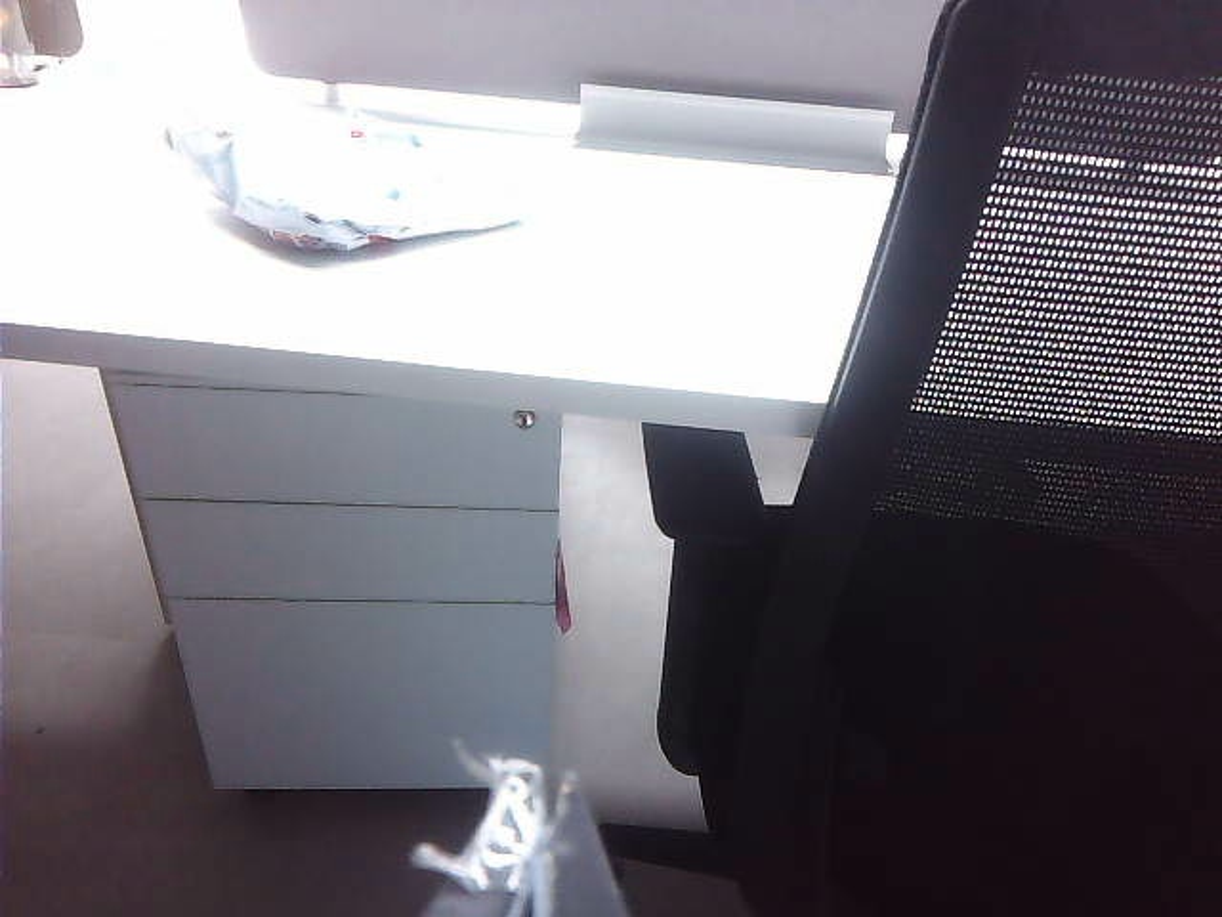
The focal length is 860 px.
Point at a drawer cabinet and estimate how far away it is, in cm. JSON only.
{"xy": [342, 574], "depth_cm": 87.6}
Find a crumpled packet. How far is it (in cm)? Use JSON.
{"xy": [335, 182], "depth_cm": 66.4}
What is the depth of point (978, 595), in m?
0.504
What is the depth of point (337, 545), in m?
0.858
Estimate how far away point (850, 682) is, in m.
0.547
